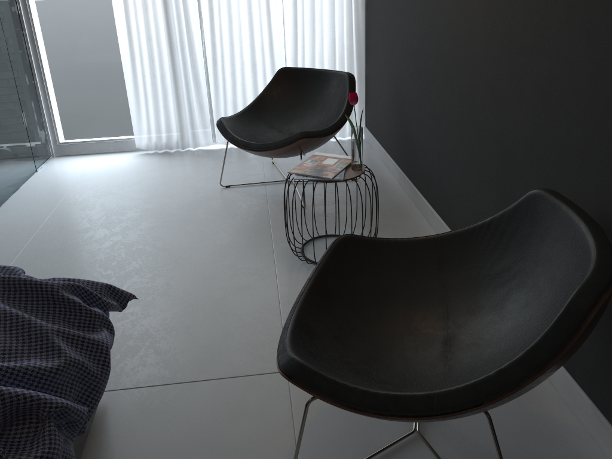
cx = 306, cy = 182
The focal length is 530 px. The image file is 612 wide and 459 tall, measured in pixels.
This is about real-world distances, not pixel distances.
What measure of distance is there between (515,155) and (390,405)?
1.10 m

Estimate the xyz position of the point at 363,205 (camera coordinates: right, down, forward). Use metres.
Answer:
(0.34, 0.14, 3.10)

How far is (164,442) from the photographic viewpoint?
1573mm

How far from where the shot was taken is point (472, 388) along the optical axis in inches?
41.8

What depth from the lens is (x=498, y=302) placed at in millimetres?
1502

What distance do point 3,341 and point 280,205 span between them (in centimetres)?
209

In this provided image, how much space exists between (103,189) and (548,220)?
9.45ft

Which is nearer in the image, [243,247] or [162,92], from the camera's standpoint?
[243,247]

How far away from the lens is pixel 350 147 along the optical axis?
4144 millimetres

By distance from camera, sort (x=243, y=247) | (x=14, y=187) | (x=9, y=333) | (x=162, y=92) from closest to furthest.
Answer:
(x=9, y=333), (x=243, y=247), (x=14, y=187), (x=162, y=92)

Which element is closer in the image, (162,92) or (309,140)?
(309,140)

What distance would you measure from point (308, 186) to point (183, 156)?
1185mm

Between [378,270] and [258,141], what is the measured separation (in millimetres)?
1796

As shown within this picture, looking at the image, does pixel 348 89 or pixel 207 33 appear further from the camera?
pixel 207 33

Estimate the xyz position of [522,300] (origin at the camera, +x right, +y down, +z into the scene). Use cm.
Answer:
(59, 32, 143)

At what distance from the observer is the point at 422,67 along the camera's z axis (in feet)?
9.20

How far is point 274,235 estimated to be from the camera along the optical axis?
2.80 m

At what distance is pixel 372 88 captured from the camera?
13.0 feet

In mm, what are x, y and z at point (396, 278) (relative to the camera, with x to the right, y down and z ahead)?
(294, 311, 1713)

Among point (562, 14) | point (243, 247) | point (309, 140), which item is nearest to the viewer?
point (562, 14)

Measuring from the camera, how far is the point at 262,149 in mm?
3029

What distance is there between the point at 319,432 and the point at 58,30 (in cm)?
354

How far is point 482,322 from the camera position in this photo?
1489mm
